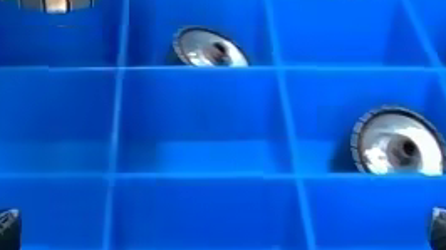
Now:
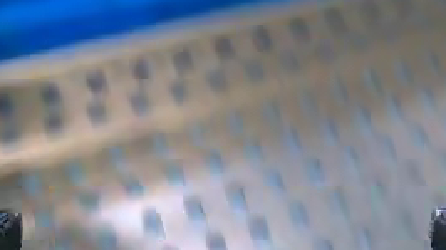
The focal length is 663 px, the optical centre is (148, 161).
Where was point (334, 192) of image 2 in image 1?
out of view
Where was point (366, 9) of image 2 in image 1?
out of view
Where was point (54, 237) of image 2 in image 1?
out of view
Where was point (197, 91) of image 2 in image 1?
out of view
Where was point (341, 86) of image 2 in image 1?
out of view
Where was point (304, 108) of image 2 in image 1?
out of view
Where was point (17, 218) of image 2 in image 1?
on the gripper
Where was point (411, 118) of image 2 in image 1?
out of view
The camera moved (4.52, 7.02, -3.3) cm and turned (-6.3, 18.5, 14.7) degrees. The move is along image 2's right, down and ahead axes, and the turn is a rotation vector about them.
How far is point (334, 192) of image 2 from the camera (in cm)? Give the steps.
Same point in image 1: out of view, so can't triangulate
Estimated depth ≈ 21.6 cm
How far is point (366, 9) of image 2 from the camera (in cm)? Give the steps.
Same point in image 1: out of view, so can't triangulate
Estimated depth ≈ 24.1 cm
